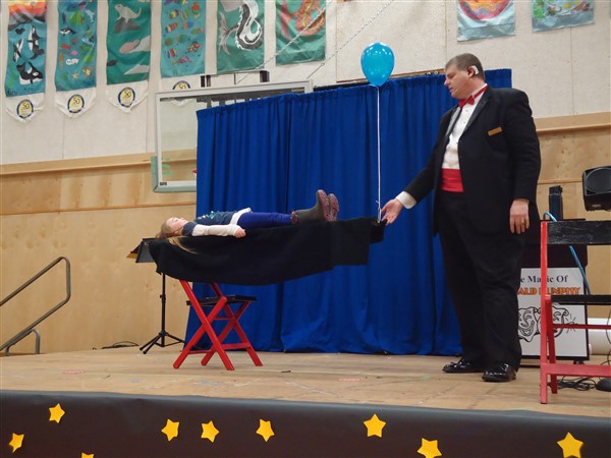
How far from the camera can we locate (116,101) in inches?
311

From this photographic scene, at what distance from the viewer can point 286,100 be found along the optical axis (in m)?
5.85

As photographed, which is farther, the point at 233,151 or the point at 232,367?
the point at 233,151

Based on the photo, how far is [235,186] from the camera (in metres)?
6.04

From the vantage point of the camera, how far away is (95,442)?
8.73 ft

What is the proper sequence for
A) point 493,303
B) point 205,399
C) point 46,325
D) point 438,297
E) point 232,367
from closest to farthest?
point 205,399 < point 493,303 < point 232,367 < point 438,297 < point 46,325

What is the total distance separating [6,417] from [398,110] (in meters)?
3.67

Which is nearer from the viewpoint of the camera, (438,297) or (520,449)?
(520,449)

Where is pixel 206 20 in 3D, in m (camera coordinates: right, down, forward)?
(-1.09, -2.28, 7.51)

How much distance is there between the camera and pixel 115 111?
790 cm

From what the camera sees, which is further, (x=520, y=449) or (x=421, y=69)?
(x=421, y=69)

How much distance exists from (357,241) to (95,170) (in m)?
5.23

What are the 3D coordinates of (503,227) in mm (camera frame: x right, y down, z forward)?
(966, -7, 3340)

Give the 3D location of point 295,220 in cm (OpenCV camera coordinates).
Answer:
(-6, -5, 392)

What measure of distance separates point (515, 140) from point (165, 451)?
7.09ft

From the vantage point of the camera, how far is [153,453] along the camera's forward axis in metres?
2.56

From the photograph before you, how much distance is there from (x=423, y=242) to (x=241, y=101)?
228cm

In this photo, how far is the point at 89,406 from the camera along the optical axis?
2.70 meters

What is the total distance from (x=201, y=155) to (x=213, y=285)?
7.43 ft

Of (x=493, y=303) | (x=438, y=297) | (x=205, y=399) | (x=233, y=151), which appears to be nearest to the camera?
(x=205, y=399)

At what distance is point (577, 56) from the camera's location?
237 inches

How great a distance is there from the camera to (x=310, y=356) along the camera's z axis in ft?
16.6

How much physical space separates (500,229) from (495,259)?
0.15 metres
